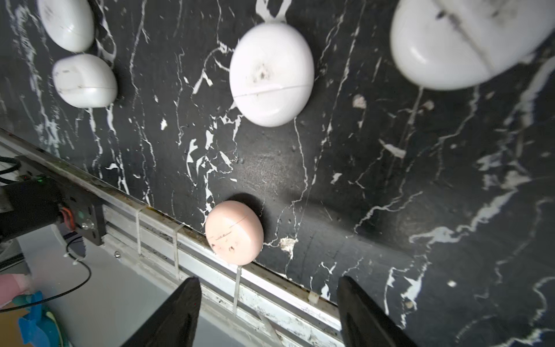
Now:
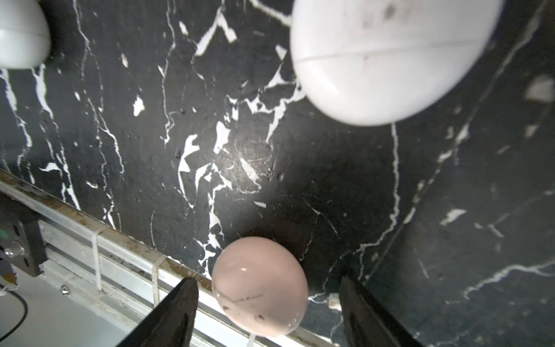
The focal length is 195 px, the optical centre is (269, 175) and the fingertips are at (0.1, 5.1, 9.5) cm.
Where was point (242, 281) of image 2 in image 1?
[220, 224]
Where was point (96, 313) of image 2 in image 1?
[137, 272]
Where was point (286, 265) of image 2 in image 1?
[245, 213]
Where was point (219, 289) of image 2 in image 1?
[208, 233]
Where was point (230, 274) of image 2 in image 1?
[214, 221]
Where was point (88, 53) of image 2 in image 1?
[137, 95]
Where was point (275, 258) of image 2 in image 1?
[240, 209]
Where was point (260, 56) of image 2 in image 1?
[224, 93]
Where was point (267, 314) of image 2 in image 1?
[235, 246]
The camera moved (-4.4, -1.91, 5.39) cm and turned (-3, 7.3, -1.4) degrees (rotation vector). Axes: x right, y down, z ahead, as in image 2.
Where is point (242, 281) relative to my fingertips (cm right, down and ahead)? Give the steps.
In image 1: (220, 224)
Lens distortion: small
With the camera's turn undone = (220, 224) rotated by (3, -7.3, 1.4) degrees = (192, 214)
Disparity in y = 214 - 281 = -67 px
Pixels from centre = 214 - 175 = 39 px
Depth = (focal length · move down - pixels from centre · move ahead) / disparity = (195 · (-1.91) - 39 · 5.39) / (-67) = (-372.45 - 210.21) / (-67) = -582.66 / (-67) = 8.7 cm
Right of the camera ≈ -1.2 cm
Down from the camera ≈ 4.4 cm
Offset = (right, down, depth) - fingertips = (-1.2, 4.4, 8.7) - (0.1, 5.1, 9.5) = (-1.3, -0.7, -0.8) cm
If I closed now, would that point be between the fingertips? yes
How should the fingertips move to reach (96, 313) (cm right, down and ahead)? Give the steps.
In image 1: (137, 272)
Lens distortion: small
With the camera's turn undone = (137, 272) rotated by (3, -7.3, 1.4) degrees = (99, 265)
Disparity in y = 265 - 313 = -48 px
Pixels from centre = 265 - 175 = 90 px
Depth = (focal length · move down - pixels from centre · move ahead) / disparity = (195 · (-1.91) - 90 · 5.39) / (-48) = (-372.45 - 485.1) / (-48) = -857.55 / (-48) = 17.9 cm
Right of the camera ≈ -15.9 cm
Down from the camera ≈ 11.9 cm
Offset = (right, down, depth) - fingertips = (-15.9, 11.9, 17.9) - (0.1, 5.1, 9.5) = (-16.0, 6.8, 8.4) cm
If I closed now, would that point be between the fingertips? no
